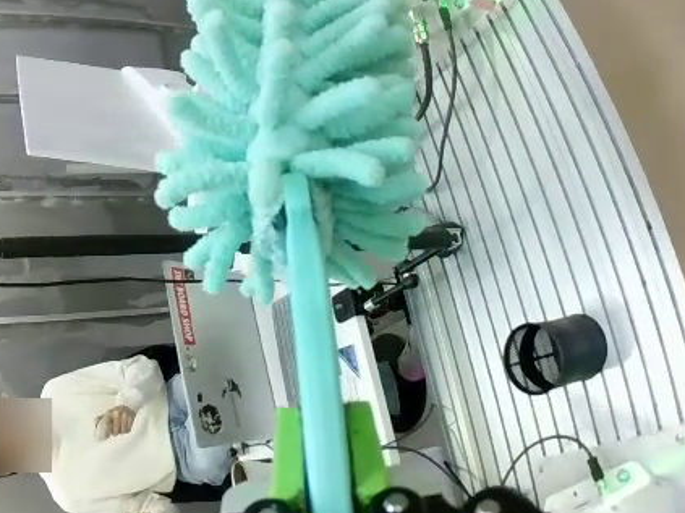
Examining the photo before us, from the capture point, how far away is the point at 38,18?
3.009 meters

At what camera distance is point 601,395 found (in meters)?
0.556

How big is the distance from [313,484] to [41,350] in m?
2.738

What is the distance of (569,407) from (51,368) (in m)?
2.450

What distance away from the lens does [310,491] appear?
0.108m

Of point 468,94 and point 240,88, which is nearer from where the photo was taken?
point 240,88

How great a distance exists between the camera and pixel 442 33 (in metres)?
0.760

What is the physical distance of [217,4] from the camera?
16.4cm

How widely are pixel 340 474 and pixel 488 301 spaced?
2.080ft

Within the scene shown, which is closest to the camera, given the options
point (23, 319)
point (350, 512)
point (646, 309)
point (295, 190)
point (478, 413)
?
point (350, 512)

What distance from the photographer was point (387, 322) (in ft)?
2.873

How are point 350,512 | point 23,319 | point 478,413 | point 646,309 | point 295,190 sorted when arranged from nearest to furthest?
point 350,512, point 295,190, point 646,309, point 478,413, point 23,319

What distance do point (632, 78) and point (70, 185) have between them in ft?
9.442

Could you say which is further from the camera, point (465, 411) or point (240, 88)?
point (465, 411)

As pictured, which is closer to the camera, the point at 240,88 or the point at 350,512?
the point at 350,512

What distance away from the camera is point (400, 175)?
6.09 inches

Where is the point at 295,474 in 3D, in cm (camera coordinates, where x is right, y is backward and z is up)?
(-0.9, -11.1, -4.3)

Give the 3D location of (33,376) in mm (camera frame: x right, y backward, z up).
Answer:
(-1400, -2392, -543)

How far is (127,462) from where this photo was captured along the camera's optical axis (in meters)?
1.419

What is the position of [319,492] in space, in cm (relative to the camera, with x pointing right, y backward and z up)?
(-0.4, -10.7, -4.5)

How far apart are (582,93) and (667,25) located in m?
0.152

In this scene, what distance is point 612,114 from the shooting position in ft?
1.831

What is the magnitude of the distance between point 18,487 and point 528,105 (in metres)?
2.529
